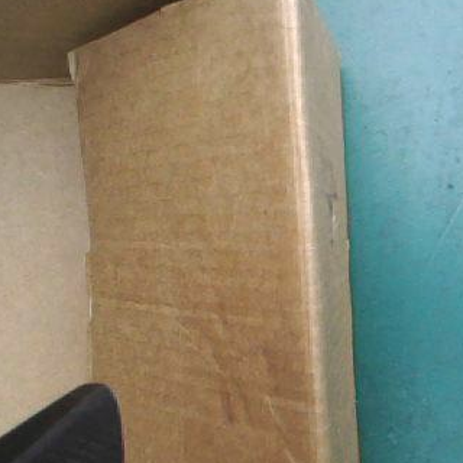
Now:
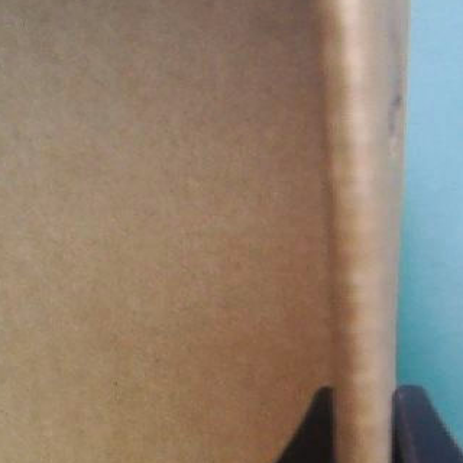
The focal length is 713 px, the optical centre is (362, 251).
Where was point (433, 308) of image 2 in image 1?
out of view
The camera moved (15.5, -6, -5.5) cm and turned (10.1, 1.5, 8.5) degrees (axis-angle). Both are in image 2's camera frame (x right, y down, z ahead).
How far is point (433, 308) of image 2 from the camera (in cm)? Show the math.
Same point in image 1: out of view, so can't triangulate
Depth: about 30.6 cm
